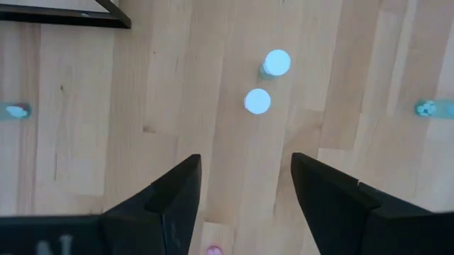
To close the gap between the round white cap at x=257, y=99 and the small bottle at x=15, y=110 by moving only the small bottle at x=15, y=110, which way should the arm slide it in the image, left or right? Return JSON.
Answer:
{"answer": "right"}
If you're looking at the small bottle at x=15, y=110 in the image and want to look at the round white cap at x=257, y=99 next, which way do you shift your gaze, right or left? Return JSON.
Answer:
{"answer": "right"}
